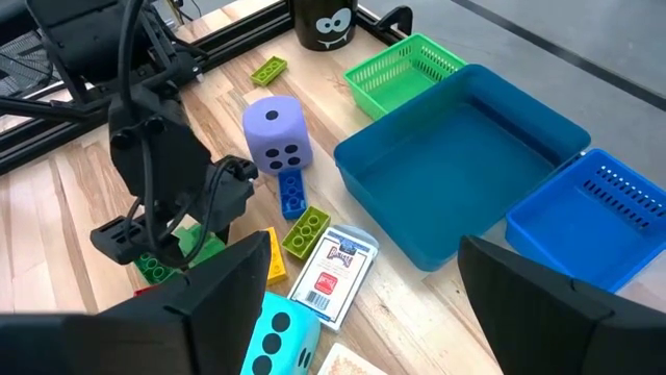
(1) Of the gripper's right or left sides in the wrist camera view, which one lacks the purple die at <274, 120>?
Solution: Right
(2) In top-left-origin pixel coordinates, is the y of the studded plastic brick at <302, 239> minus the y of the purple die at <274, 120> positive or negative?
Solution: Positive
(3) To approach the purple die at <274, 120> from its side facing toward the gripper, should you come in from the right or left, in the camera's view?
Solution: Right
